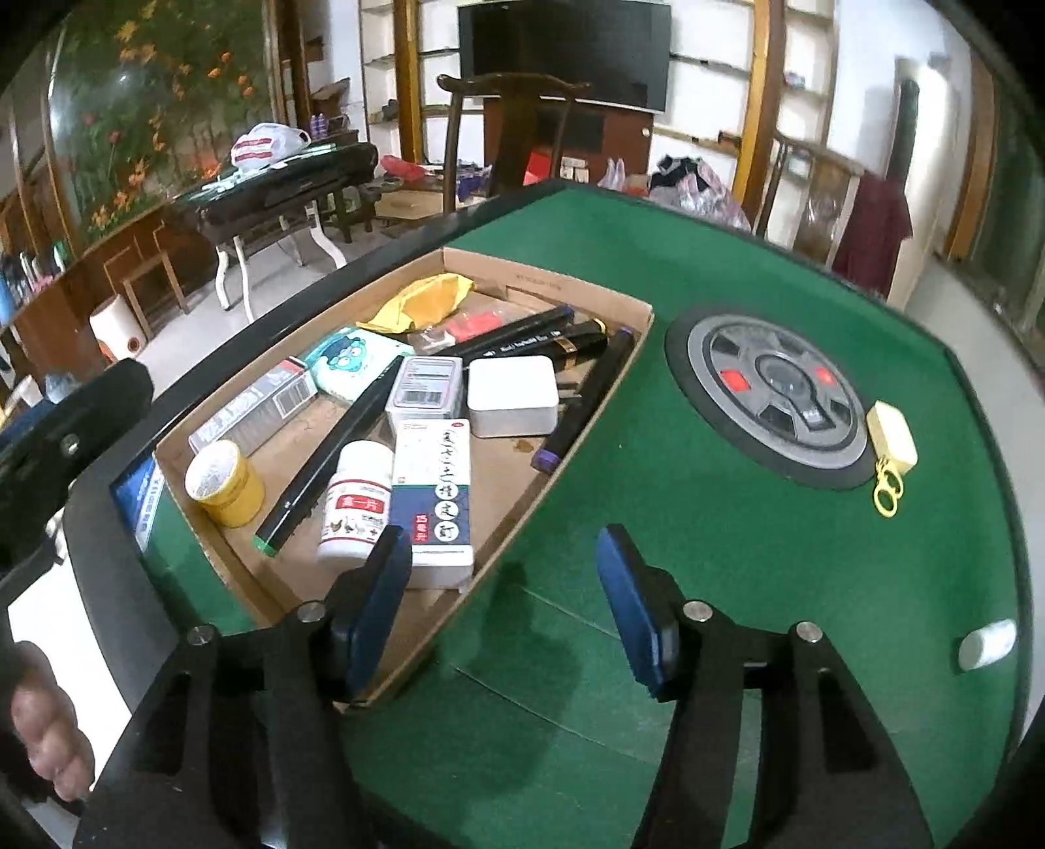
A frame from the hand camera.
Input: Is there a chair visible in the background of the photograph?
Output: Yes, there is.
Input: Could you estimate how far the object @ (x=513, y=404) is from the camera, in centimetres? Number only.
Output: 21.9
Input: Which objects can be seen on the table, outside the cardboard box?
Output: A round grey and black device, a pale yellow block with a yellow ring attachment, and a small white cylinder.
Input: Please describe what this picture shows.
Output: A two-jawed gripper is positioned over a green-topped table holding a shallow cardboard box of assorted small items, with a cluttered room behind it.
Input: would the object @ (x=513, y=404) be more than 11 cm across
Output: no
